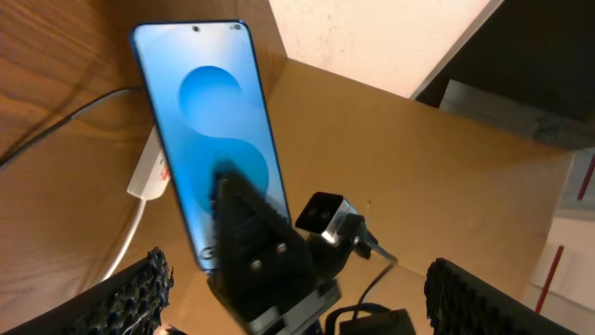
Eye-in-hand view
Which sideways move, left or right, lines the gripper up with the white adapter @ (150, 180)?
1. right 2. left
2.
Which direction on screen, down or up, brings the phone @ (195, 55) to the white adapter @ (150, 180)?
1. up 2. down
2.
If a person nudged the phone @ (195, 55) into line with the gripper, toward which side of the image would they nudge it?
1. right 2. left
1.
